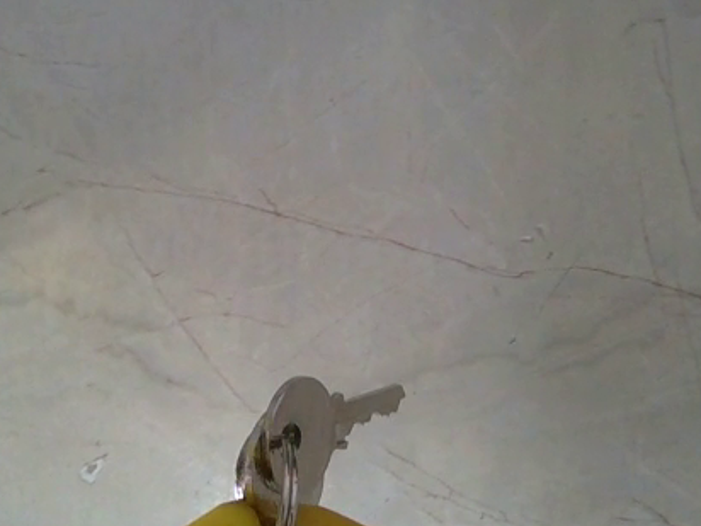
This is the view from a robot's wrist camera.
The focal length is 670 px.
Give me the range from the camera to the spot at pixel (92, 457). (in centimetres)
18.3 centimetres
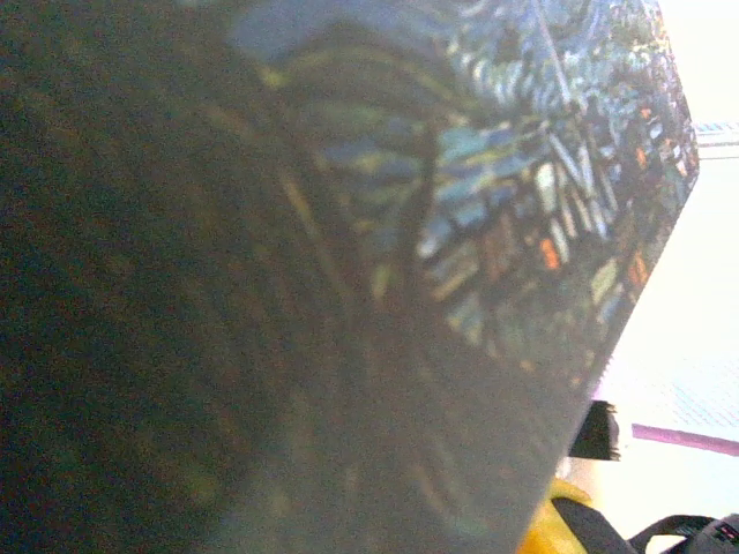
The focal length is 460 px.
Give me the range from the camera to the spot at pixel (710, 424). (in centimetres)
56.7 centimetres
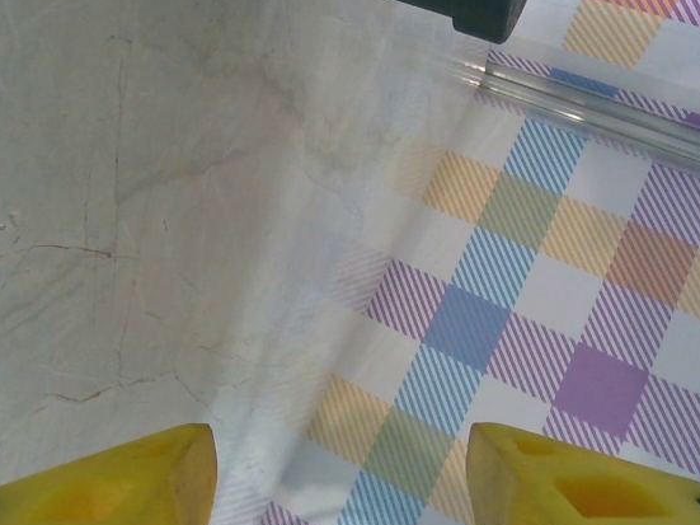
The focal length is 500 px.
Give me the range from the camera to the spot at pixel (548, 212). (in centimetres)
67.9 centimetres
